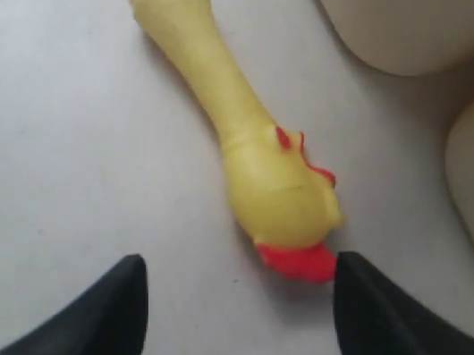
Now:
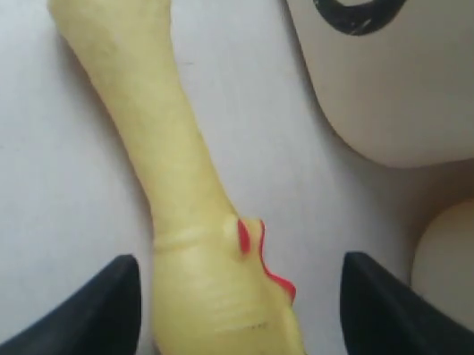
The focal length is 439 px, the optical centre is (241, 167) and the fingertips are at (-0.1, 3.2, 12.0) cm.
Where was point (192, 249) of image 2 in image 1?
[245, 147]
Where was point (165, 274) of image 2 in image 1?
[230, 164]
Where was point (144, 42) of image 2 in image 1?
[193, 20]
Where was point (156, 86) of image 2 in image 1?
[206, 47]
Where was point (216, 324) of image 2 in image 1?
[265, 187]
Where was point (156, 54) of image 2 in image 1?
[201, 27]
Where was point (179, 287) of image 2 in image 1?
[239, 169]
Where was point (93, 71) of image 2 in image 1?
[166, 48]
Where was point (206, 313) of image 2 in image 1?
[258, 182]
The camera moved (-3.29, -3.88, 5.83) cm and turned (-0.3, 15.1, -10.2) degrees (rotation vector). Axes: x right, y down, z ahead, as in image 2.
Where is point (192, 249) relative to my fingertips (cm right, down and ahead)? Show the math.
Match in image 1: (245, 147)
Lens distortion: small
Corrected for the turn = (245, 147) rotated by (0.3, -15.1, 10.2) degrees = (131, 135)
Shift in y = 135 - 249 = -114 px
Pixels from centre = 135 - 167 = -32 px
Depth = (focal length * move down - pixels from centre * move ahead) / shift = (439 * (-3.88) - (-32) * 5.83) / (-114) = (-1703.32 - (-186.56)) / (-114) = -1516.76 / (-114) = 13.3 cm
Right of the camera = (x - centre x) * depth / focal length = (192 - 241) * 13.3 / 439 = -1.5 cm
Down from the camera = (y - centre y) * depth / focal length = (249 - 167) * 13.3 / 439 = 2.5 cm
Offset = (right, down, depth) - fingertips = (-1.5, 2.5, 13.3) - (-0.1, 3.2, 12.0) = (-1.4, -0.7, 1.3) cm
Between the fingers? maybe
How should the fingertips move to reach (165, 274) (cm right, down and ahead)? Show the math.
Match in image 1: (230, 164)
Lens distortion: small
Corrected for the turn = (230, 164) rotated by (0.3, -15.1, 10.2) degrees = (112, 149)
Shift in y = 149 - 274 = -125 px
Pixels from centre = 149 - 167 = -18 px
Depth = (focal length * move down - pixels from centre * move ahead) / shift = (439 * (-3.88) - (-18) * 5.83) / (-125) = (-1703.32 - (-104.94)) / (-125) = -1598.38 / (-125) = 12.8 cm
Right of the camera = (x - centre x) * depth / focal length = (165 - 241) * 12.8 / 439 = -2.2 cm
Down from the camera = (y - centre y) * depth / focal length = (274 - 167) * 12.8 / 439 = 3.1 cm
Offset = (right, down, depth) - fingertips = (-2.2, 3.1, 12.8) - (-0.1, 3.2, 12.0) = (-2.1, -0.1, 0.8) cm
Between the fingers? maybe
